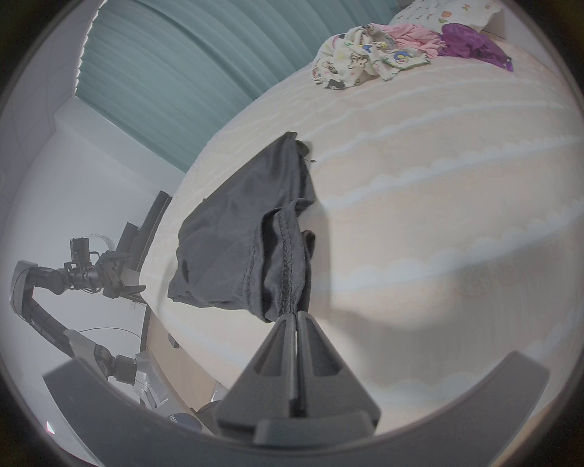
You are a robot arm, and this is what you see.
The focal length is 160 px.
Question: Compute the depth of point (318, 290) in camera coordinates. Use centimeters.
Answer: ~11.9cm

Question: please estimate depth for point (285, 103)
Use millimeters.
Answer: ~407mm

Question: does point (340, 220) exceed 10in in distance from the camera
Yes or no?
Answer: no

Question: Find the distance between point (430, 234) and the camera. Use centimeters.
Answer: ~8.6cm

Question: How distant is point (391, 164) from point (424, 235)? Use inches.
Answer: ~3.0in

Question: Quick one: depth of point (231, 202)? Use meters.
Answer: ~0.212m

